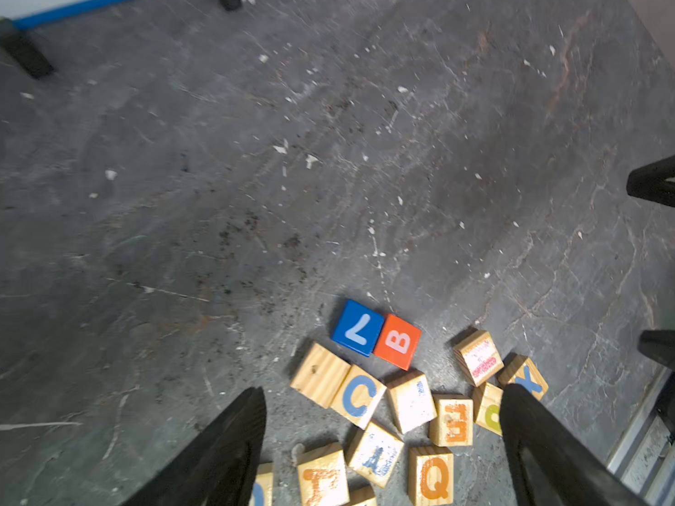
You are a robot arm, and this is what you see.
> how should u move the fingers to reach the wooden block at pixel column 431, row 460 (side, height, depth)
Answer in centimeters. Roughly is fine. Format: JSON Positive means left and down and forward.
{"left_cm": -3, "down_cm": 14, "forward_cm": 6}
